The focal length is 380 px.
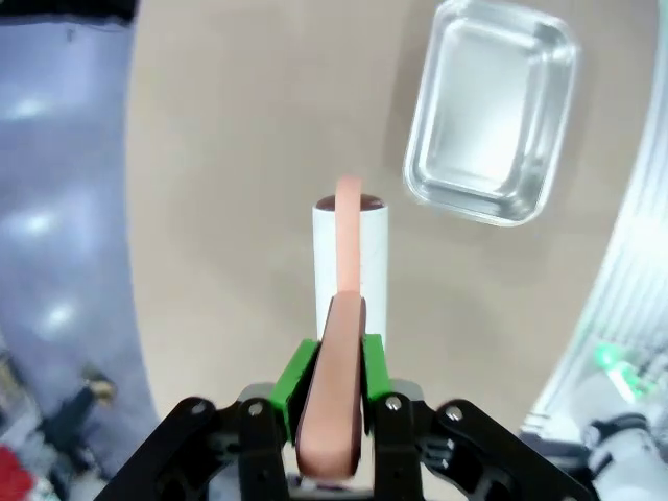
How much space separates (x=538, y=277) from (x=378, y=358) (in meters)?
0.315

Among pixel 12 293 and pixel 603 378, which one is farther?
pixel 12 293

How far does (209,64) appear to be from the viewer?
0.364 metres

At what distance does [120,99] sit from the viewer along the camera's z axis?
1.248 meters

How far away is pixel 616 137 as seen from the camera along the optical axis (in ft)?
0.972

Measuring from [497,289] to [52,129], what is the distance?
1886 millimetres

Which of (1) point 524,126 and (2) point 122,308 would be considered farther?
(2) point 122,308

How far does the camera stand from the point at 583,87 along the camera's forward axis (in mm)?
289

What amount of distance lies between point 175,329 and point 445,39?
1.638ft

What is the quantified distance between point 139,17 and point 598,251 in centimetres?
59.7

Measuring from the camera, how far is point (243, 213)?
0.420 metres

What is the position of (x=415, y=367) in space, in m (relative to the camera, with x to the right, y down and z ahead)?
(0.102, 0.137, 0.446)

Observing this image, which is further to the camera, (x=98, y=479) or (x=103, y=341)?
(x=98, y=479)

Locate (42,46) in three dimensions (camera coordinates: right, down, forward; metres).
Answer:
(-1.376, -0.993, 1.206)

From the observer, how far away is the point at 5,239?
5.750ft

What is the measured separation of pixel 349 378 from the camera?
12.4 cm

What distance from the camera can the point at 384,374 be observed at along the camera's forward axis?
0.123 m

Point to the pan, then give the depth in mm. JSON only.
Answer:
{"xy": [490, 114], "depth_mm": 324}
